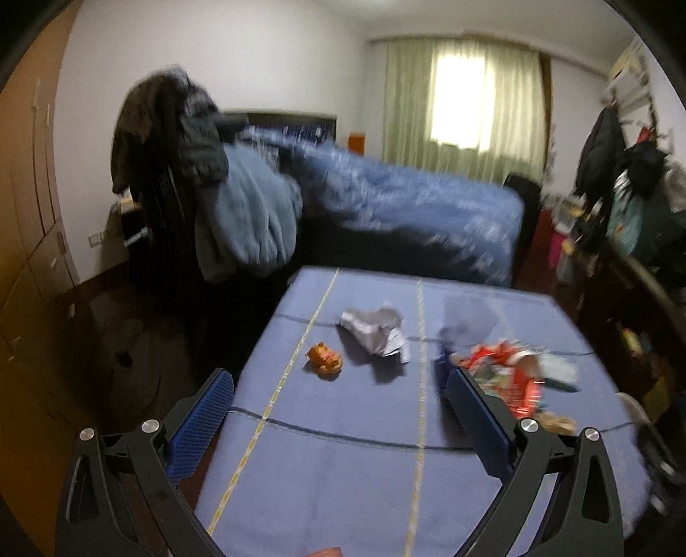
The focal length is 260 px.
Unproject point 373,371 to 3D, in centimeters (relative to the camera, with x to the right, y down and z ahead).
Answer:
(4.1, 9.1, 30.1)

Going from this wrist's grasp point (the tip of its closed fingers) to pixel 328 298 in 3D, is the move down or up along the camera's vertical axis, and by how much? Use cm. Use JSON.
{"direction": "up", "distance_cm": 2.9}

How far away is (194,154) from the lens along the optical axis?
1.483 ft

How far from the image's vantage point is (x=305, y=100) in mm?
2185

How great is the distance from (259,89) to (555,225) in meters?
2.990

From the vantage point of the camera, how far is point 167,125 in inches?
15.85

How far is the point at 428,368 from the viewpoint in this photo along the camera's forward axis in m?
0.305

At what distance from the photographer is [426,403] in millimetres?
261

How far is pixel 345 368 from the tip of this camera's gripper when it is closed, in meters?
0.181

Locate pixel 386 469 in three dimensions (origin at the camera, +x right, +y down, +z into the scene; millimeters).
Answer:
(43, 158, 197)

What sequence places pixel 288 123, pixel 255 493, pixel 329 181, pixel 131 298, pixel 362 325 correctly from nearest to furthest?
pixel 255 493, pixel 362 325, pixel 329 181, pixel 131 298, pixel 288 123

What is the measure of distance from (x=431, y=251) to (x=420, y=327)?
1.012 feet

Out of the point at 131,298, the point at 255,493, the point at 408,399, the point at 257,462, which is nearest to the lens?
the point at 255,493

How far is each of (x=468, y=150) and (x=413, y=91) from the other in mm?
1029

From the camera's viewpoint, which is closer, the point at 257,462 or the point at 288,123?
the point at 257,462

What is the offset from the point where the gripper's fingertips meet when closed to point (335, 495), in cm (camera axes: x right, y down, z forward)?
(-0.2, 13.4, 4.4)

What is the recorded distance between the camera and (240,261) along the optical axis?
572 mm

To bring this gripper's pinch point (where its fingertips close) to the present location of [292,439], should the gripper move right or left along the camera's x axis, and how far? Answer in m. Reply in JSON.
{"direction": "left", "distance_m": 0.043}

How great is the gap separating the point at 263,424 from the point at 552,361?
0.418 meters

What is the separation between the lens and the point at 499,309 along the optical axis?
42.5cm

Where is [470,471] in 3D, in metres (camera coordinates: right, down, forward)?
(0.126, 0.169, 0.186)

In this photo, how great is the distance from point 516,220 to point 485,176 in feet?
7.226

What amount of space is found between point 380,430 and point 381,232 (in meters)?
0.540

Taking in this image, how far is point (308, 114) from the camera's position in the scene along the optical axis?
2253 mm

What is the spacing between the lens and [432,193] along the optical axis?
940 mm

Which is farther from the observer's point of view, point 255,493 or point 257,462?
point 257,462

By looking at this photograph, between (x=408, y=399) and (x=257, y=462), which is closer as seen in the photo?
(x=257, y=462)
